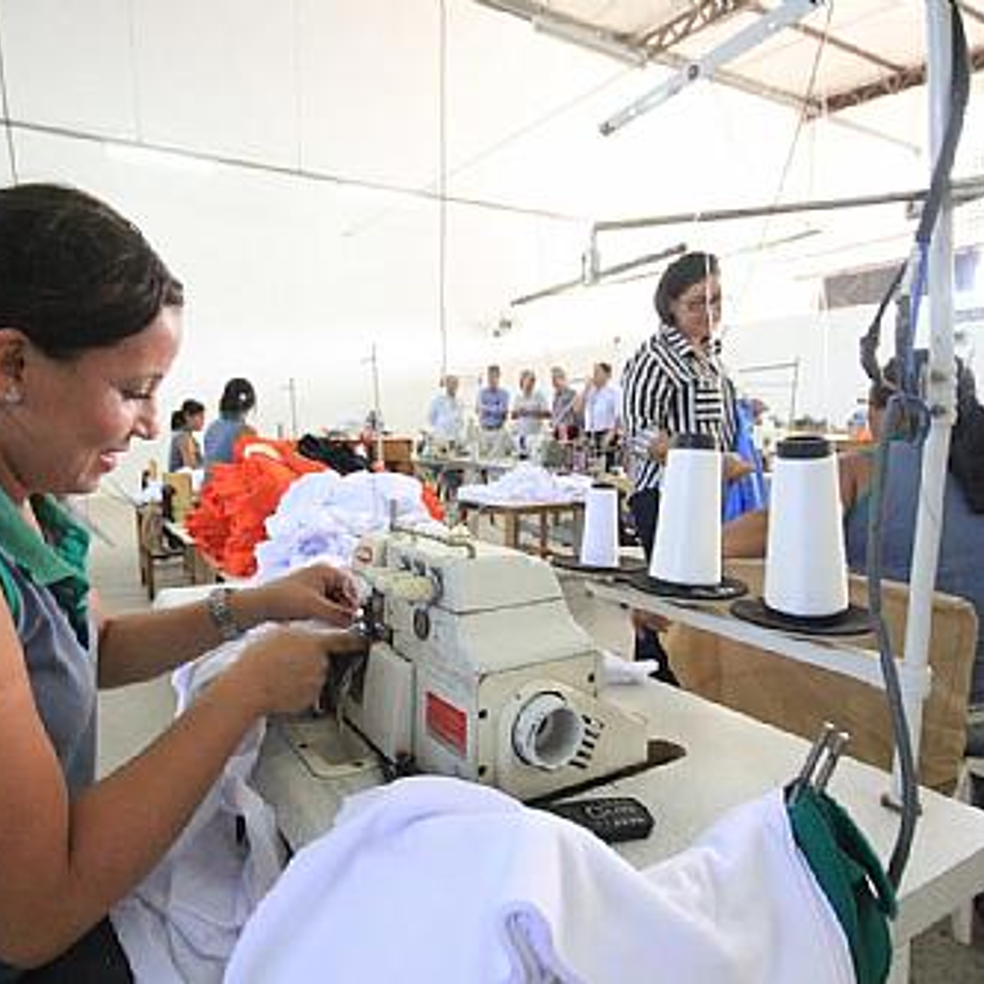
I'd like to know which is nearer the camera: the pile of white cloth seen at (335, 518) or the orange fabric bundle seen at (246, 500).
pile of white cloth
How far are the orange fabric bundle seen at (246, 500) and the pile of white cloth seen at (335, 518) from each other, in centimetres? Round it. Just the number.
47
